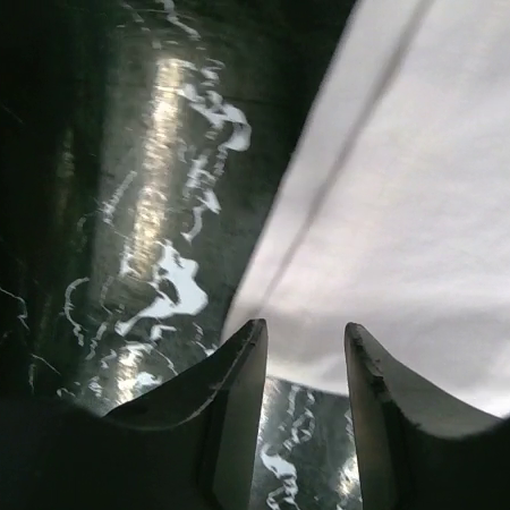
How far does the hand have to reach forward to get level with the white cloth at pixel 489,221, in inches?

Something like 2.5 inches.

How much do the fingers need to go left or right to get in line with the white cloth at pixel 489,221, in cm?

Should be 8.0 centimeters to the right.

